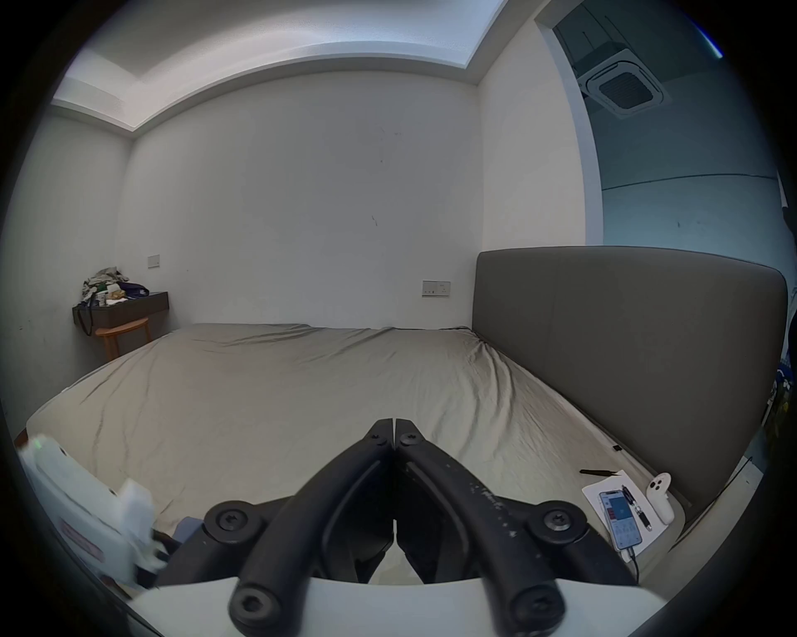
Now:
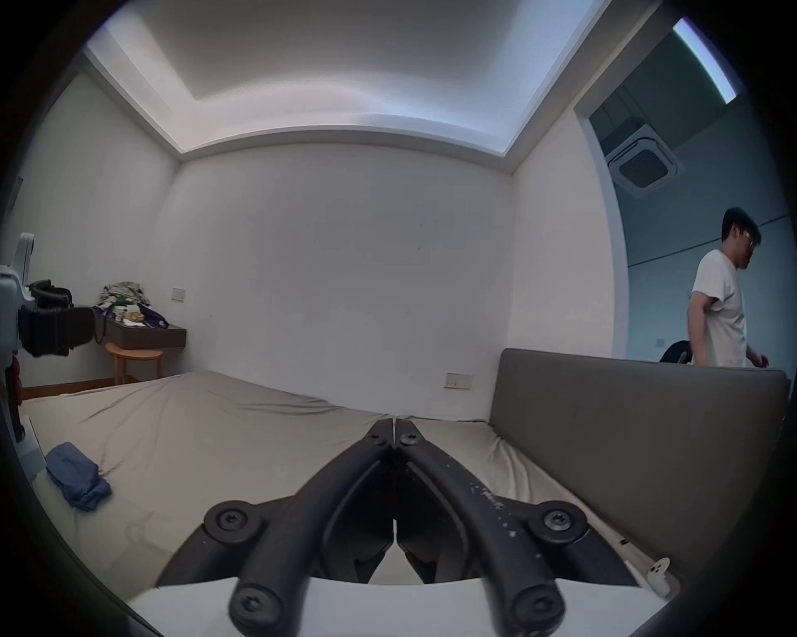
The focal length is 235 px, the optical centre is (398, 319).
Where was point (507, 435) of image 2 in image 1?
[489, 339]
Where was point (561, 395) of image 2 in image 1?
[536, 288]
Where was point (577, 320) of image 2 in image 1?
[548, 214]
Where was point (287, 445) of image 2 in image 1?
[268, 366]
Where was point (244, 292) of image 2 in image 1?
[215, 237]
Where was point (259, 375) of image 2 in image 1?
[241, 314]
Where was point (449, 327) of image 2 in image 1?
[420, 234]
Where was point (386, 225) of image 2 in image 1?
[346, 144]
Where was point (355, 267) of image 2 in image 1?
[319, 188]
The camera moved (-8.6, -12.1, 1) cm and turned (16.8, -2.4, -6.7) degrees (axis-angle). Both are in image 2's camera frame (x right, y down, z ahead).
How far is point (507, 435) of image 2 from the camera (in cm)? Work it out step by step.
Same point in image 1: (489, 339)
Lens distortion: too large to triangulate
Depth by eye ≈ 108.8 cm
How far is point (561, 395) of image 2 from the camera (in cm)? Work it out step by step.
Same point in image 1: (536, 288)
Lens distortion: too large to triangulate
Depth by eye ≈ 76.1 cm
